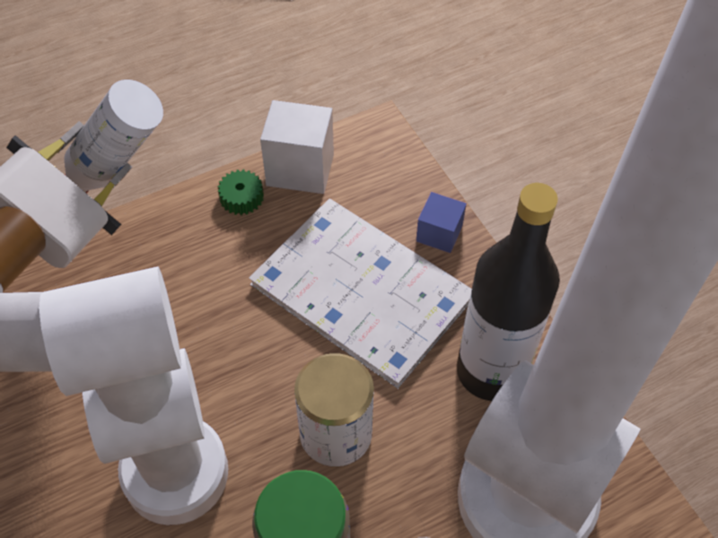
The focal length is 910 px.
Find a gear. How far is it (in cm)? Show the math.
Location: (240, 192)
Edges: (237, 169), (244, 213)
Apparent span = √((244 - 237)² + (213 - 169)²) = 45 px
Actual span ≈ 5.5 cm
Depth = focal length · actual span / apparent span = 910 · 5.5 / 45 = 111.2 cm
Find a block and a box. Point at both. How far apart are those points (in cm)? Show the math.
Block: at (441, 221), depth ≈ 103.3 cm
Box: at (298, 146), depth ≈ 104.2 cm
Offset across the image ≈ 18.4 cm
Depth offset = 104.2 - 103.3 = 0.9 cm
Distance = √(offset across the image² + depth offset²) = √(18.4² + 0.9²) = 18.4 cm
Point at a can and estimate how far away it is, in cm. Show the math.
Location: (335, 409)
Edges: (296, 409), (372, 409)
Apparent span = 372 - 296 = 76 px
Actual span ≈ 7.0 cm
Depth = focal length · actual span / apparent span = 910 · 7.0 / 76 = 83.8 cm
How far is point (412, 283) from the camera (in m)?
1.02
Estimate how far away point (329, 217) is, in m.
1.07
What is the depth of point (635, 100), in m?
2.19
